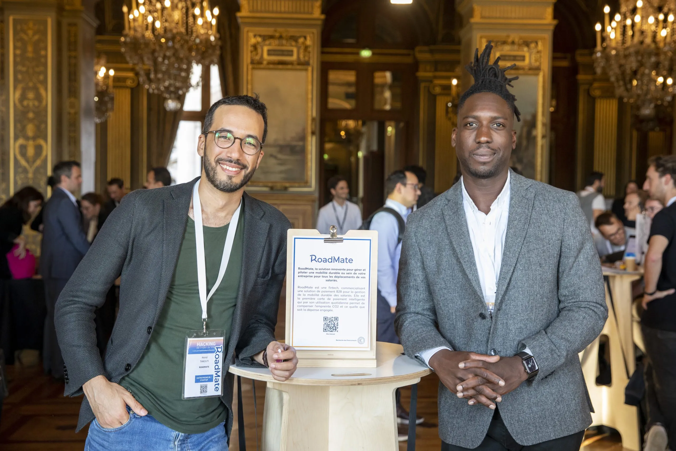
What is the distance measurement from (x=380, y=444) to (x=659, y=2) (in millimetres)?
8532

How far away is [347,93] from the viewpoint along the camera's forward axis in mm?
14406

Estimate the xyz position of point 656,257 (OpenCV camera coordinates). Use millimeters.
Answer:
(1857, 188, 3895)

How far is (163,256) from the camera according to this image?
2.00m

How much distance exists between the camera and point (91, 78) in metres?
9.04

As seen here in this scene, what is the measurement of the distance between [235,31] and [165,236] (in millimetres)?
13504

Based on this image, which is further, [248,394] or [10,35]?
[10,35]

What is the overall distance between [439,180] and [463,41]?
4.72 metres

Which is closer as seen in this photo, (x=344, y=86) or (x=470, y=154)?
(x=470, y=154)

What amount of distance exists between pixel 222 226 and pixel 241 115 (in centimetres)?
35

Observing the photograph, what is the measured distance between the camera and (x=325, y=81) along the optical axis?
14.3 meters

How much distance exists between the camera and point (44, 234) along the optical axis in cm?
560

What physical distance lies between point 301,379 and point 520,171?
226 inches

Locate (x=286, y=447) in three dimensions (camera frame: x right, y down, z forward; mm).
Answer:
(-157, 682, 2055)

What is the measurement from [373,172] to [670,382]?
37.9 feet

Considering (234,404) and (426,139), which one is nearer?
(234,404)

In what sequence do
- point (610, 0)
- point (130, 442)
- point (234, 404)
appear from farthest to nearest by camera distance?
point (610, 0)
point (234, 404)
point (130, 442)

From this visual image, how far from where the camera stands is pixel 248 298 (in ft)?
6.89

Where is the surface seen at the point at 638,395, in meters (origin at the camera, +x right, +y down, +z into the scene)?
(1.87, 1.06, 4.16)

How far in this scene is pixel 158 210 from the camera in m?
2.04

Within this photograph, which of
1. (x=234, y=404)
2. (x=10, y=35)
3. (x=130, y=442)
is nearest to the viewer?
(x=130, y=442)

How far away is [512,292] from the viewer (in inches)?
76.0

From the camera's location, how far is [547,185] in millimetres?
2080
